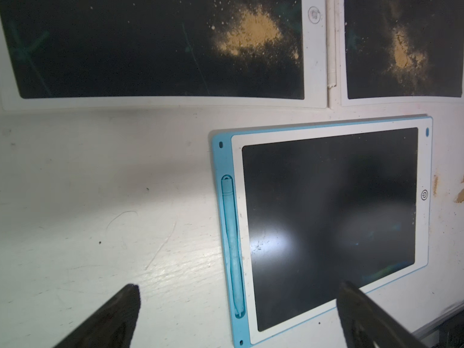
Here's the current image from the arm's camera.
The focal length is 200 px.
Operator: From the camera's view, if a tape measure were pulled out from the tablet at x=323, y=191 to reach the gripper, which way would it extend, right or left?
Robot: left
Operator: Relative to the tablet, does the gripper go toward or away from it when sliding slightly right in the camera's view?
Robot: toward
